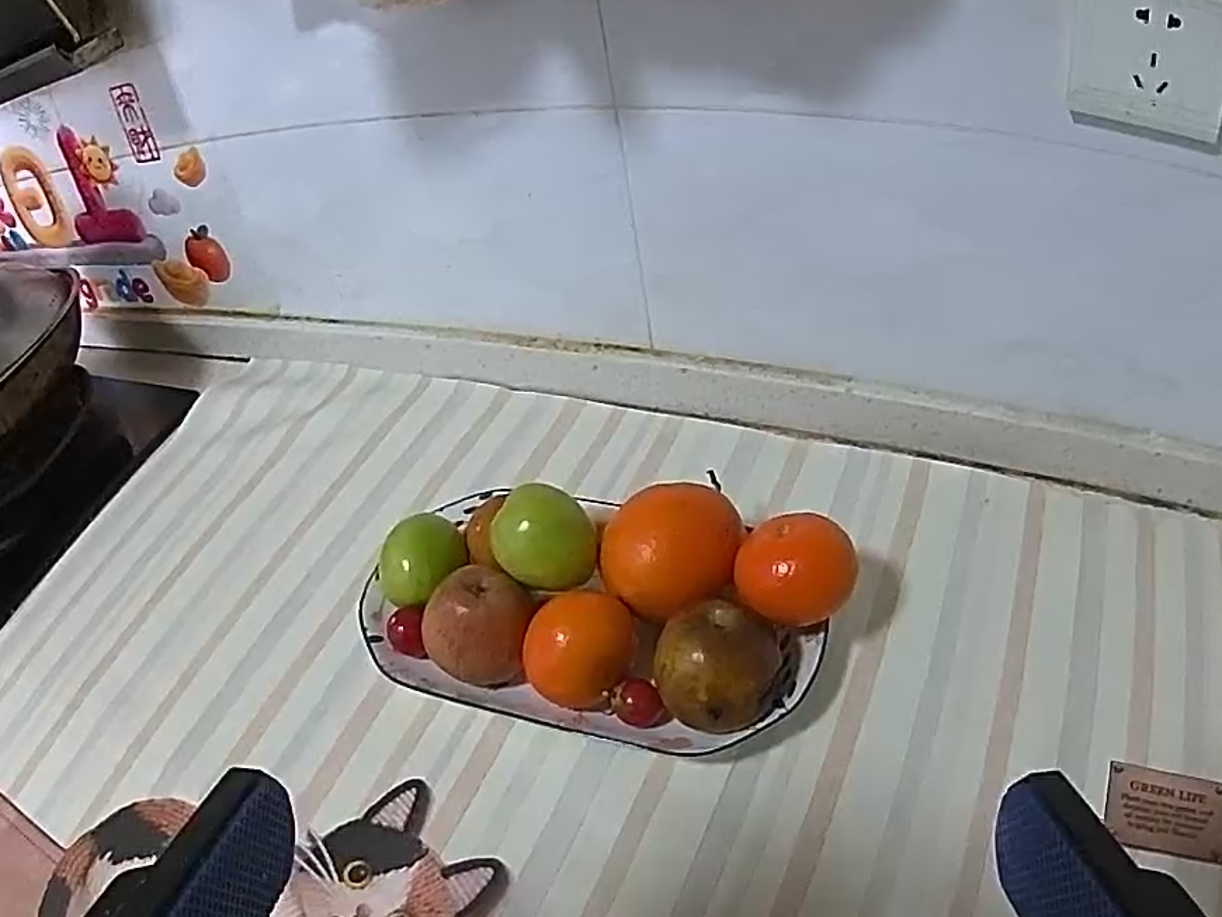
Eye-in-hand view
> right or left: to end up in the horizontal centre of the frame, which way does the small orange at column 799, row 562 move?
Left.
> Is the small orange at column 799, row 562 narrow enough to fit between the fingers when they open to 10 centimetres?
Yep.
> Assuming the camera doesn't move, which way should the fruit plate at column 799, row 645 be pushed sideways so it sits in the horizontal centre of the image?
Left.
